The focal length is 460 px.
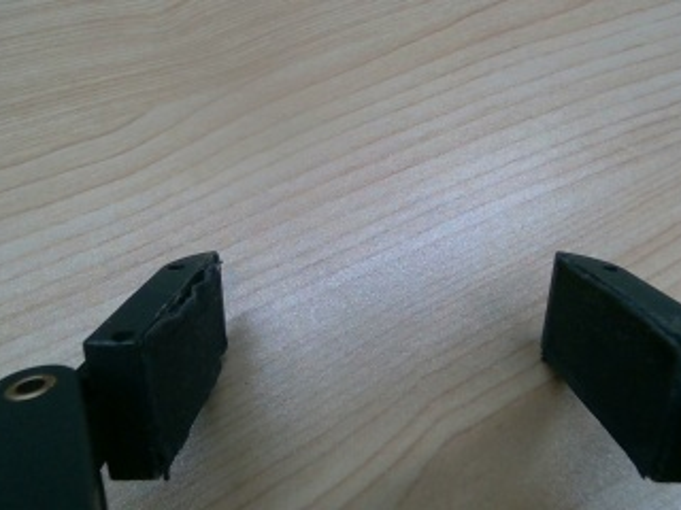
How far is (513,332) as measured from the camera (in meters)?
0.106

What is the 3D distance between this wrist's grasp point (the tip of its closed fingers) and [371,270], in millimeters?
4

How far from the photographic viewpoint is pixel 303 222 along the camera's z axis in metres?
0.121

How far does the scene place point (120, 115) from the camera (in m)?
0.140

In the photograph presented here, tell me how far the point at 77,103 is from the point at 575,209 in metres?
0.150

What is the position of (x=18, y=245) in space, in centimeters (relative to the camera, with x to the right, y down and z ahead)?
(-8.3, -0.2, 11.7)

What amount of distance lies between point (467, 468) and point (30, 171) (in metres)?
0.136

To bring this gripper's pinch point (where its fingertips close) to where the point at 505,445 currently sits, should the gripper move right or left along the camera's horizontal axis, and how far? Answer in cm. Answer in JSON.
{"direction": "right", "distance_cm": 2.5}

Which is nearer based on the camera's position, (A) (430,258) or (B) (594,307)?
(B) (594,307)

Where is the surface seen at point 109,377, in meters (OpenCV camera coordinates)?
(-0.031, 0.017, 0.063)

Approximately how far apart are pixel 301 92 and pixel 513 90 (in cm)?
6.7

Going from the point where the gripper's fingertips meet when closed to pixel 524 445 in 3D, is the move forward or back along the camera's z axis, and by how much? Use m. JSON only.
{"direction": "back", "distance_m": 0.019}

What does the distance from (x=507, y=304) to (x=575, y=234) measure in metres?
0.029

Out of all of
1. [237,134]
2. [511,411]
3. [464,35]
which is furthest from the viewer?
[464,35]

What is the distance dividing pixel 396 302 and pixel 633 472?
58mm

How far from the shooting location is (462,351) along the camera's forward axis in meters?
0.104

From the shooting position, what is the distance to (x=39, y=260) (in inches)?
4.54

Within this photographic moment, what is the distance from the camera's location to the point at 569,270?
0.274 ft

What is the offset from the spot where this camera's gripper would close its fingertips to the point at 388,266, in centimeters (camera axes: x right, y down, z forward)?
(0.3, -0.5, 0.1)

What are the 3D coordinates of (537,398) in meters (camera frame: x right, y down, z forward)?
(0.042, 0.031, 0.099)

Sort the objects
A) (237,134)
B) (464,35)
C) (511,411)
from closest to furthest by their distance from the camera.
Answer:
(511,411)
(237,134)
(464,35)

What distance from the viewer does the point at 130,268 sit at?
11.4cm

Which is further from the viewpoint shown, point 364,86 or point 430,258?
point 364,86

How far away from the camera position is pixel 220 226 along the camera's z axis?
0.395 ft

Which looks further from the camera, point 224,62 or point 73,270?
point 224,62

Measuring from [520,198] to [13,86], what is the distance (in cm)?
16.0

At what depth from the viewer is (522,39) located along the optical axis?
157mm
